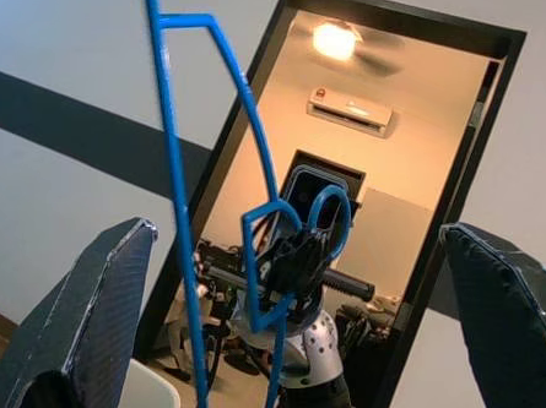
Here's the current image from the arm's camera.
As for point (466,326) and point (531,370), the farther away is point (466,326).
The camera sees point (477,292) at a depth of 9.8 centimeters.
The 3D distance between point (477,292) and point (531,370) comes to 2.0 centimeters.
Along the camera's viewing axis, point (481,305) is 9.7 centimeters out.
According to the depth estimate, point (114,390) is 8.7 centimeters from the camera.
